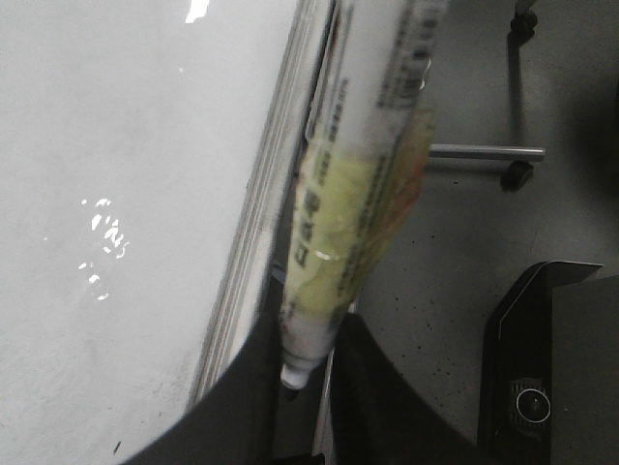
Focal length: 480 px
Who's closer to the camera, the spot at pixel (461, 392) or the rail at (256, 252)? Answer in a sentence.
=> Between the spot at pixel (461, 392) and the rail at (256, 252), the one more in the foreground is the rail at (256, 252).
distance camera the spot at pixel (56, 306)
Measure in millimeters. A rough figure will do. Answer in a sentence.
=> The range from the camera to the spot at pixel (56, 306) is 168 mm.
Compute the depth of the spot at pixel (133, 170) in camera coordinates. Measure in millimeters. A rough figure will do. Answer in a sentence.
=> The distance between the lens and the spot at pixel (133, 170) is 192 mm.
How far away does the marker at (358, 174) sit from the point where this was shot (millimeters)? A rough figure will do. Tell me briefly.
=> The marker at (358, 174) sits 79 mm from the camera.
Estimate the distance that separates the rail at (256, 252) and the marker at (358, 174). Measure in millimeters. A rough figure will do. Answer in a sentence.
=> The distance of the rail at (256, 252) from the marker at (358, 174) is about 139 mm.
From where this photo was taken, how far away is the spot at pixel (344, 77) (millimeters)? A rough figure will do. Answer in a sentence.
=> The camera is separated from the spot at pixel (344, 77) by 71 mm.
